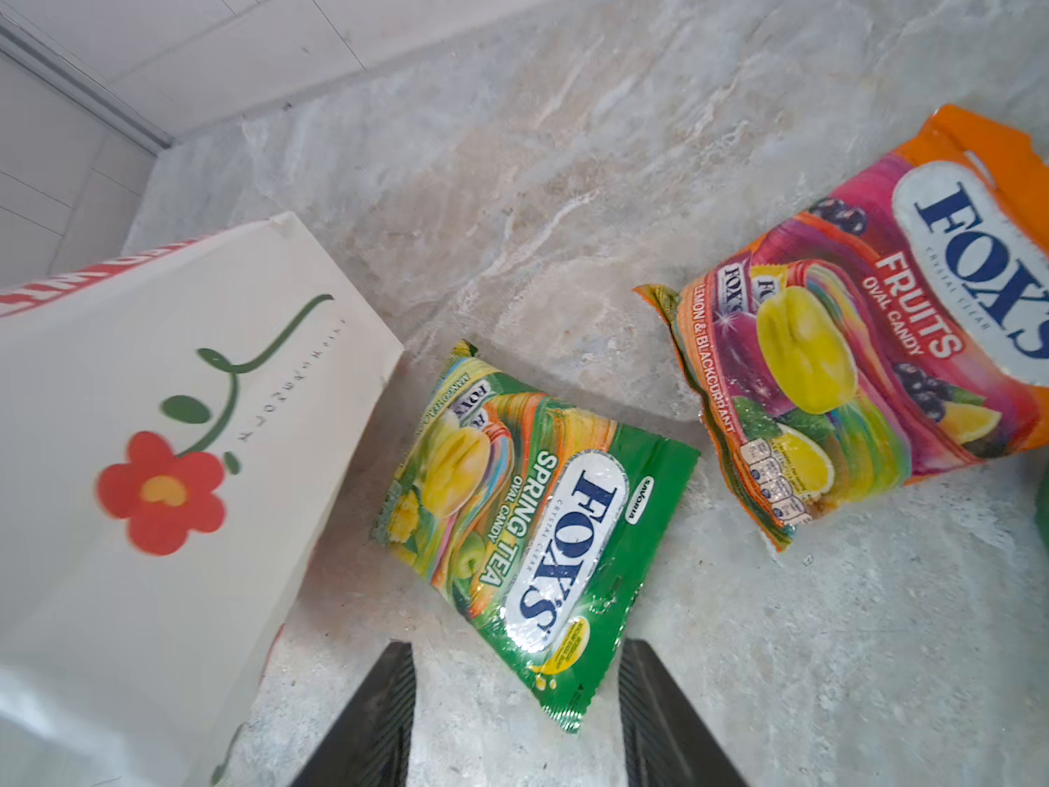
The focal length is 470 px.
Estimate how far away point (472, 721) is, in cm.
25.9
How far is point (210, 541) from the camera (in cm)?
16.8
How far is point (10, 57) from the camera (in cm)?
56.0
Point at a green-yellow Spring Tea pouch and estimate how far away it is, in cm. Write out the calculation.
Location: (534, 507)
Edge pixels: (393, 479), (639, 593)
Span in pixels = sqrt((639 - 393)^2 + (593 - 479)^2) = 271 px
Physical span ≈ 15.3 cm
Distance from the camera = focal length * physical span / span in pixels = 470 * 15.3 / 271 = 26.5 cm
